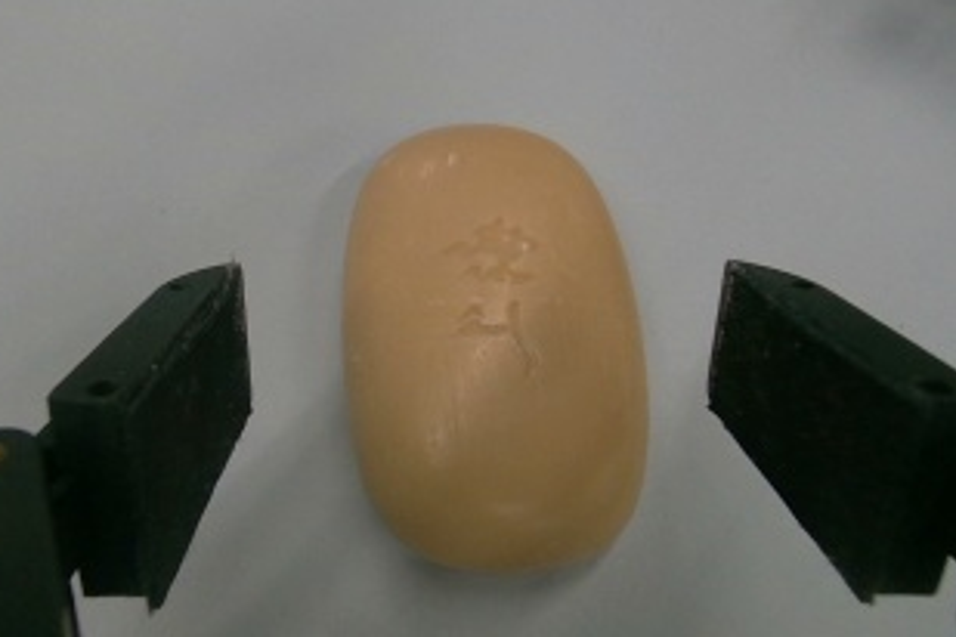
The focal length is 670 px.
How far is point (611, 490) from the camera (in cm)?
11.8
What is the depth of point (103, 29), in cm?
18.3
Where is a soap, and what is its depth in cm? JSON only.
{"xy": [493, 344], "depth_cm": 12.2}
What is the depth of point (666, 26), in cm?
19.0
